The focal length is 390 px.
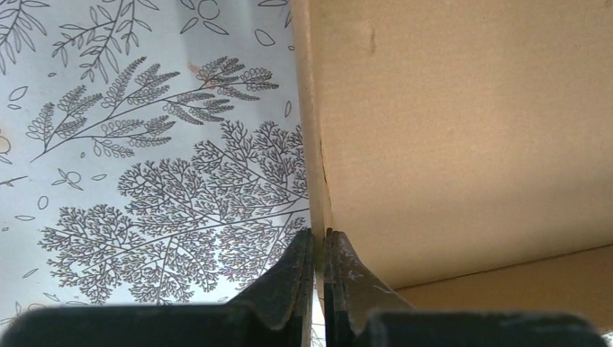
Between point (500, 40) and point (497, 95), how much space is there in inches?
1.00

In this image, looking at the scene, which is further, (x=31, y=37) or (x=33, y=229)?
(x=33, y=229)

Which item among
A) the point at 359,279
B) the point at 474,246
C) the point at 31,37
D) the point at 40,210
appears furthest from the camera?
the point at 474,246

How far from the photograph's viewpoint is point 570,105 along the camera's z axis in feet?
0.620

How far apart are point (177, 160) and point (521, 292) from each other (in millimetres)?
193

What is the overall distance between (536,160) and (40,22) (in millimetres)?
234

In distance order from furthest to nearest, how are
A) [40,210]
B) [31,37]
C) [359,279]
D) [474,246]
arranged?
[474,246]
[40,210]
[31,37]
[359,279]

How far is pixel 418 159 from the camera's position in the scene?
0.190 m

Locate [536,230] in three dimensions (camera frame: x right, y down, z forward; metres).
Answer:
(0.134, 0.033, 0.215)

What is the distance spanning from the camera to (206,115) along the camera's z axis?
176 millimetres

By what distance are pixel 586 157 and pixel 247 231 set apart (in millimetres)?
188

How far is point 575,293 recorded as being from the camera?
0.645ft

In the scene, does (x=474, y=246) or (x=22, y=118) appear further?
(x=474, y=246)

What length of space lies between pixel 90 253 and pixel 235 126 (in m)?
0.099

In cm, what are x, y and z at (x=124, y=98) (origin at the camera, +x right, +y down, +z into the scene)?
(-7.7, -3.2, 17.0)

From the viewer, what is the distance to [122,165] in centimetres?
18.1

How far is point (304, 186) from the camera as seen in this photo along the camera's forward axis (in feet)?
0.640

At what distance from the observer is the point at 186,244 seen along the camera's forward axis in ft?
0.659

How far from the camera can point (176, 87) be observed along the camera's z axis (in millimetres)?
171

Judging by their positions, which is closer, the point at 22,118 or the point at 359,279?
the point at 359,279

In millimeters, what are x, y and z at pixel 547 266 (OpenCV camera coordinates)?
(143, 55, 218)

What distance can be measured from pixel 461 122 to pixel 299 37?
0.293ft

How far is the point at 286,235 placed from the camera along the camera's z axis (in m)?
0.205
